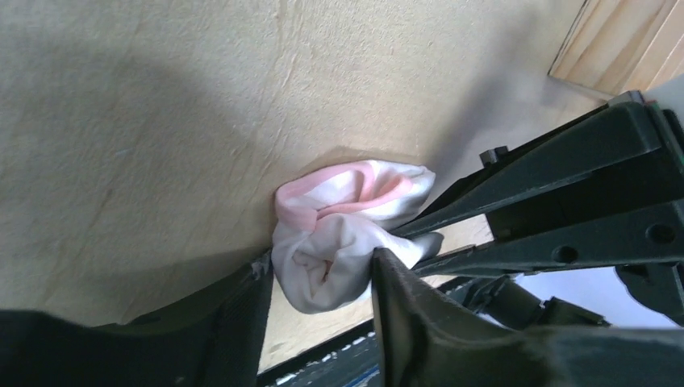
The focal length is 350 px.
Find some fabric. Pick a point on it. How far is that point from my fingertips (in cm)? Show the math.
Where the fingertips would meet: at (328, 255), depth ≈ 14.8 cm
Fabric: at (340, 205), depth ≈ 14.7 cm
Ahead = object depth − fingertip depth = 14.7 − 14.8 = -0.1 cm
Right of the fingertips ≈ 0.5 cm
Down from the fingertips ≈ -2.1 cm
Total distance = √(ahead² + right² + down²) = √((-0.1)² + 0.5² + (-2.1)²) = 2.2 cm
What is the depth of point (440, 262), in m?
0.169
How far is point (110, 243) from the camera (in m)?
0.099
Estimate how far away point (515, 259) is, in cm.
15.8
